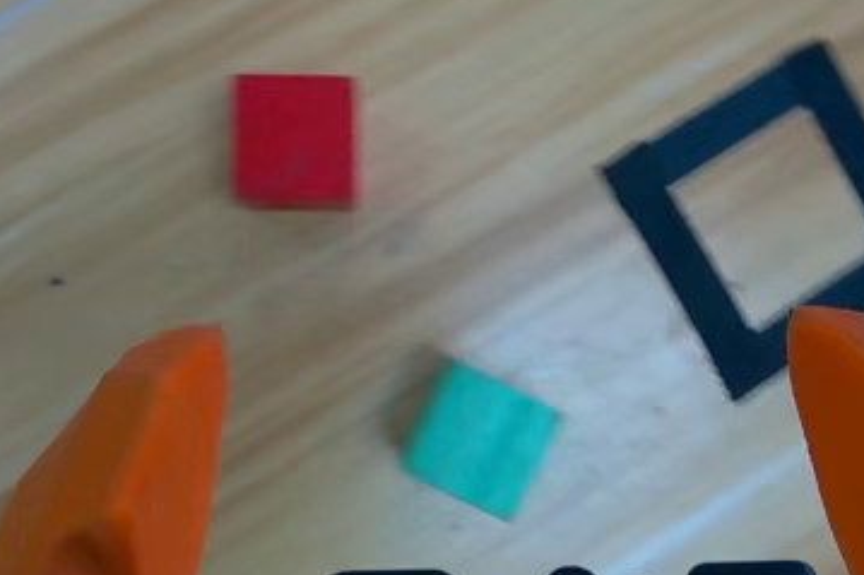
Prompt: Seen in the photo, is the red cube at [294, 121] positioned left or right of the teal-green cube at [482, 436]?
A) right
B) left
Response: B

Prompt: From the red cube at [294, 121], which vertical direction in the image leads to the teal-green cube at [482, 436]? Choose up or down.
A) up
B) down
Response: B

Prompt: Is the teal-green cube at [482, 436] skinnier than 60 mm?
A) Yes
B) No
Response: A

Prompt: Given a maximum jaw aperture of 20 mm, is the red cube at [294, 121] too wide to be grasped between the jaws?
A) Yes
B) No
Response: A

